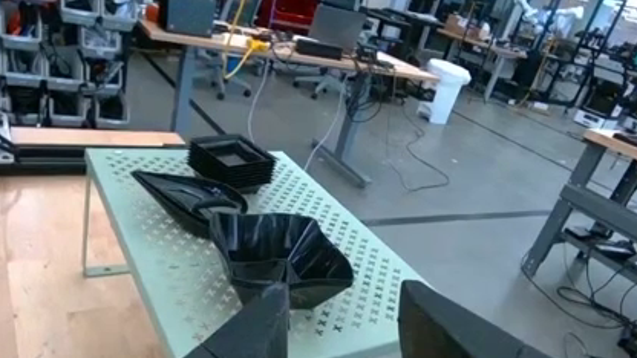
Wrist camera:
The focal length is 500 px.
In terms of distance to the camera, between the point at column 152, row 124 and the point at column 26, row 303 the larger belongs to the point at column 152, row 124.
The distance separating the point at column 290, row 202 and the point at column 26, row 303 is roughly twenty-nine centimetres.
Of the point at column 290, row 202 and the point at column 411, row 40, the one farther from the camera is the point at column 411, row 40.
